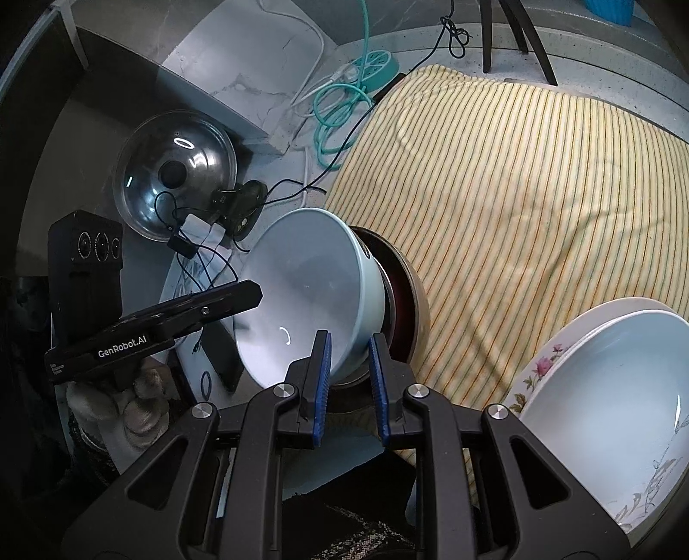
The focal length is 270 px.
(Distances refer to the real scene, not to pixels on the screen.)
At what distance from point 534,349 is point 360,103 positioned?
45.2 centimetres

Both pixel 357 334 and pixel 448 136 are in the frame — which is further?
pixel 448 136

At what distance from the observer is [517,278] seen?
0.586ft

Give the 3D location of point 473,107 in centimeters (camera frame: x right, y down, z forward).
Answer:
(14.6, -18.9, 23.5)

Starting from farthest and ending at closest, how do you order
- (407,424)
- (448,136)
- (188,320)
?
(448,136)
(188,320)
(407,424)

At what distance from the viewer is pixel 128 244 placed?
1.766 feet

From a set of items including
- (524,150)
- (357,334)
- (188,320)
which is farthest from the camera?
(524,150)

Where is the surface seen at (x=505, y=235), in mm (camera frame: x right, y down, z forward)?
(135, -32, 194)

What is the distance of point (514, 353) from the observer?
0.546 feet

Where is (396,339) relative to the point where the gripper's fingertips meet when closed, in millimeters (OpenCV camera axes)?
(30, 4, 26)

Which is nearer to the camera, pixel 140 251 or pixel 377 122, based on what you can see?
pixel 377 122

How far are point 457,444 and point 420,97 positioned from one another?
359 millimetres

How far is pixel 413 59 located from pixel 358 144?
25.7cm

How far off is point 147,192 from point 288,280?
20.58 inches

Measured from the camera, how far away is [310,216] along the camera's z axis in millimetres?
153

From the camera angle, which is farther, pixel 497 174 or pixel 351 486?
pixel 351 486

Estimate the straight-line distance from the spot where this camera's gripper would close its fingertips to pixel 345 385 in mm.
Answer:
59

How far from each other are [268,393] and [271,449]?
23 mm

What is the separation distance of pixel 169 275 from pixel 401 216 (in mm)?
685

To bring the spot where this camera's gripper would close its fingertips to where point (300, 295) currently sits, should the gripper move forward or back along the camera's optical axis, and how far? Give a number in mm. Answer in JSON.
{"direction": "forward", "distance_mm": 52}

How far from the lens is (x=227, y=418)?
0.223 feet

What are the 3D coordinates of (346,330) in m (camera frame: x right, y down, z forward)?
(0.000, 0.034, 0.155)

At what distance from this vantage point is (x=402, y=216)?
10.23 inches

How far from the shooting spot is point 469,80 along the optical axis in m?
0.255

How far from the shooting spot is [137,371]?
138 mm

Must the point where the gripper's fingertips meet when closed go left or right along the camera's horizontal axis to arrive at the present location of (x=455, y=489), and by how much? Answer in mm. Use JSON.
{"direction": "right", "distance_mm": 23}

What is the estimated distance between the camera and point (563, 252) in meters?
0.158
